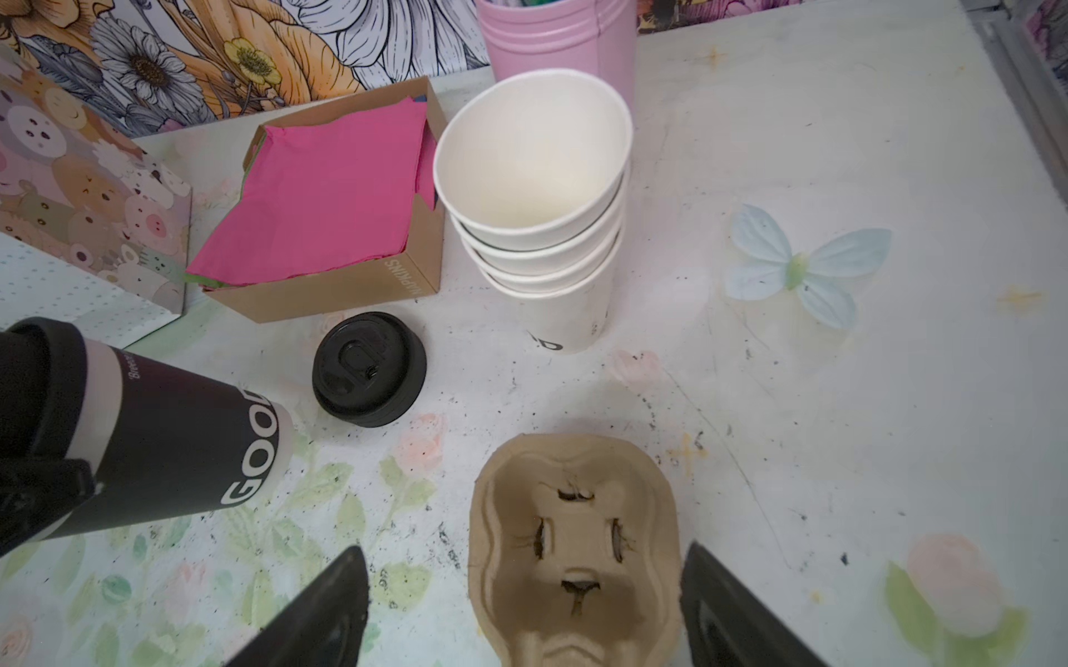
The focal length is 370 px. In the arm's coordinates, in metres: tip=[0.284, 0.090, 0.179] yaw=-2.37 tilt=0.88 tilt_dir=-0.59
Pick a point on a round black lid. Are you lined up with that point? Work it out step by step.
Round black lid: at (369, 370)
Going straight down, the gripper lands at: (583, 535)
Error right in the image ~ -0.163 m
Error up in the image ~ 0.107 m
Image right, in the arm's axes = (cos(yaw), sin(yaw)) = (cos(-2.37), sin(-2.37)) = (-0.717, -0.697)
Image up, in the arm's axes = (-sin(yaw), cos(yaw)) = (0.697, -0.717)
Move = error right * image right + error up * image up = -0.163 * (-0.717, -0.697) + 0.107 * (0.697, -0.717) = (0.191, 0.037) m
New position = tip + move = (0.284, 0.090) + (0.191, 0.037) = (0.475, 0.127) m
Distance to move = sqrt(0.191**2 + 0.037**2) = 0.195 m
Lined up (within 0.02 m)? 0.195 >= 0.02, so no
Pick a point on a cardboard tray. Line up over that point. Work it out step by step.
Cardboard tray: at (346, 289)
Going straight down, the gripper lands at: (583, 535)
Error right in the image ~ -0.205 m
Error up in the image ~ 0.185 m
Image right, in the arm's axes = (cos(yaw), sin(yaw)) = (cos(-2.37), sin(-2.37)) = (-0.717, -0.697)
Image up, in the arm's axes = (-sin(yaw), cos(yaw)) = (0.697, -0.717)
Move = error right * image right + error up * image up = -0.205 * (-0.717, -0.697) + 0.185 * (0.697, -0.717) = (0.276, 0.010) m
New position = tip + move = (0.284, 0.090) + (0.276, 0.010) = (0.560, 0.100) m
Distance to move = sqrt(0.276**2 + 0.010**2) = 0.276 m
Already lined up (within 0.02 m)? 0.276 >= 0.02, so no
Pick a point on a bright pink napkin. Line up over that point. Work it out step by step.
Bright pink napkin: at (330, 196)
Going straight down, the gripper lands at: (583, 535)
Error right in the image ~ -0.235 m
Error up in the image ~ 0.282 m
Image right, in the arm's axes = (cos(yaw), sin(yaw)) = (cos(-2.37), sin(-2.37)) = (-0.717, -0.697)
Image up, in the arm's axes = (-sin(yaw), cos(yaw)) = (0.697, -0.717)
Move = error right * image right + error up * image up = -0.235 * (-0.717, -0.697) + 0.282 * (0.697, -0.717) = (0.365, -0.038) m
New position = tip + move = (0.284, 0.090) + (0.365, -0.038) = (0.649, 0.052) m
Distance to move = sqrt(0.365**2 + (-0.038)**2) = 0.367 m
Already lined up (within 0.02 m)? 0.367 >= 0.02, so no
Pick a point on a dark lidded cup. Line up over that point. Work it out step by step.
Dark lidded cup: at (173, 445)
Going straight down, the gripper lands at: (583, 535)
Error right in the image ~ -0.176 m
Error up in the image ~ 0.036 m
Image right, in the arm's axes = (cos(yaw), sin(yaw)) = (cos(-2.37), sin(-2.37)) = (-0.717, -0.697)
Image up, in the arm's axes = (-sin(yaw), cos(yaw)) = (0.697, -0.717)
Move = error right * image right + error up * image up = -0.176 * (-0.717, -0.697) + 0.036 * (0.697, -0.717) = (0.151, 0.097) m
New position = tip + move = (0.284, 0.090) + (0.151, 0.097) = (0.435, 0.187) m
Distance to move = sqrt(0.151**2 + 0.097**2) = 0.179 m
Already lined up (within 0.02 m)? 0.179 >= 0.02, so no
